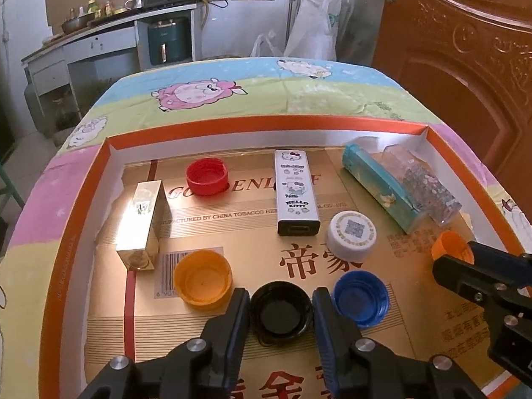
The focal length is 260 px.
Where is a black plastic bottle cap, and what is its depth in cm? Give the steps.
Pixel: (281, 313)
Endpoints: (281, 281), (281, 345)
Apparent size = 345 - 281 = 64 px
True size ≈ 3.1 cm
Distance from the camera = focal length * true size / apparent size = 260 * 3.1 / 64 = 12.6 cm
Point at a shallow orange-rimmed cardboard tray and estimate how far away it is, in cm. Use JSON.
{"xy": [74, 254], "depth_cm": 11.6}
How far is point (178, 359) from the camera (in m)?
0.070
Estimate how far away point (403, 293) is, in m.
0.140
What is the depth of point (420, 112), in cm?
33.1
